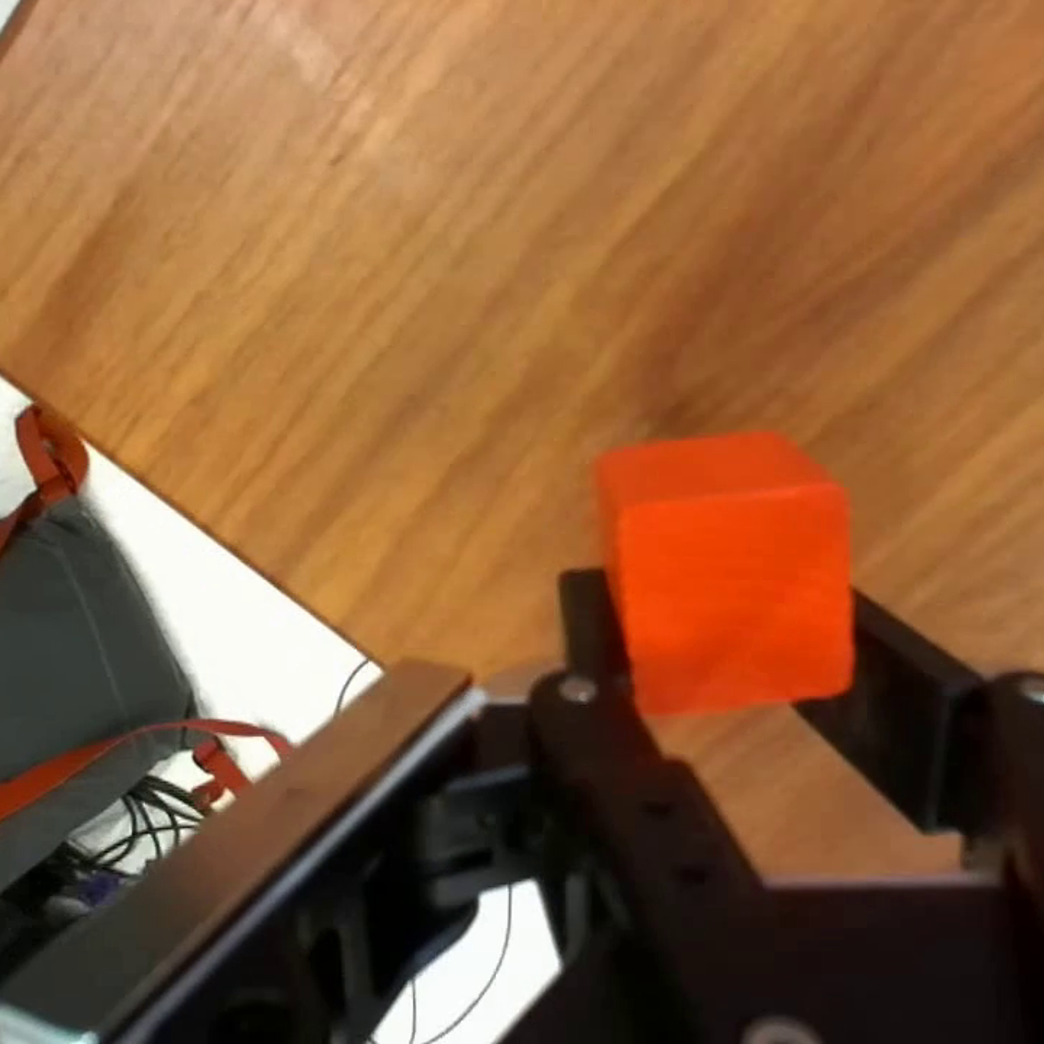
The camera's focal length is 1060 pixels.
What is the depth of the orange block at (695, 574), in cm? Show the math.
Physical size ≈ 3.2 cm
Edge pixels: (609, 584), (850, 557)
Size in the image = √((850 - 609)² + (584 - 557)²) = 243 px
Depth = focal length · physical size / size in the image = 1060 · 3.2 / 243 = 14.0 cm
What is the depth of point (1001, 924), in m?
0.09
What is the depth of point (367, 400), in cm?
19.4
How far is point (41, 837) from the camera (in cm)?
88.8
